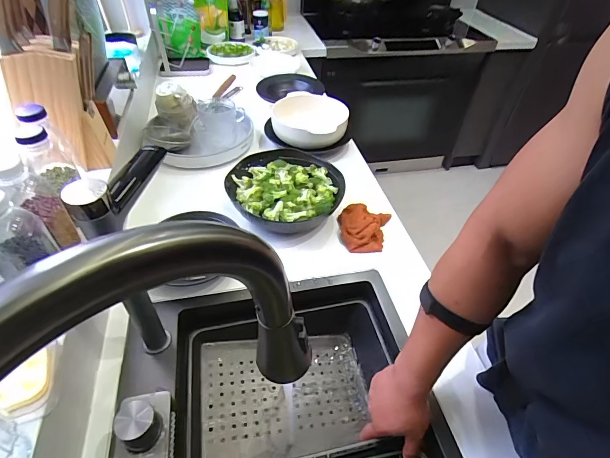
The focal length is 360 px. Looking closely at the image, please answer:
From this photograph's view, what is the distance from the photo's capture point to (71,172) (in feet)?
1.92

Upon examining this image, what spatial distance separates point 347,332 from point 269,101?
78.5 centimetres

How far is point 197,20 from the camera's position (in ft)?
4.66

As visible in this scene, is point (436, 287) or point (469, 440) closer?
point (436, 287)

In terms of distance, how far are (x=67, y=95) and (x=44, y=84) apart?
0.03 m

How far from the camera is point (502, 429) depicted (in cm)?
50.5

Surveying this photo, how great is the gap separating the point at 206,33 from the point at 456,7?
1431mm

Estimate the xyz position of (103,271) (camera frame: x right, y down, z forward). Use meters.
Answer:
(-0.078, 0.016, 0.140)

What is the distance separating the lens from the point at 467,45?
1819mm

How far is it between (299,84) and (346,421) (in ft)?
3.58

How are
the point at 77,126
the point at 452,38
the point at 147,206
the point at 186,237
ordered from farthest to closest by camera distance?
the point at 452,38, the point at 147,206, the point at 77,126, the point at 186,237

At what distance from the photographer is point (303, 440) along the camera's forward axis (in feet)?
1.94

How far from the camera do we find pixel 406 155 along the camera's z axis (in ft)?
7.55

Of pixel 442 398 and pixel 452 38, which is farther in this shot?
pixel 452 38

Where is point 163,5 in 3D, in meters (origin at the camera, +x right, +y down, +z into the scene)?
(-0.520, -0.820, 1.323)

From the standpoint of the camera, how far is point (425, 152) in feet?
7.62

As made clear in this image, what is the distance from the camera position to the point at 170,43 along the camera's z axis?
1.38 m

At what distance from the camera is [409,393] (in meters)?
0.47

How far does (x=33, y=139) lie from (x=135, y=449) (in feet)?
1.46

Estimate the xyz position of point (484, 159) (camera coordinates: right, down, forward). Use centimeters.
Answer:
(121.2, -46.9, 242.7)

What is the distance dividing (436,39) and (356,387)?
5.906 feet

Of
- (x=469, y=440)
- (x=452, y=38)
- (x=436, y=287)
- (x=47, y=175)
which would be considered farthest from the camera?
(x=452, y=38)

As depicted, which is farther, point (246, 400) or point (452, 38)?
point (452, 38)
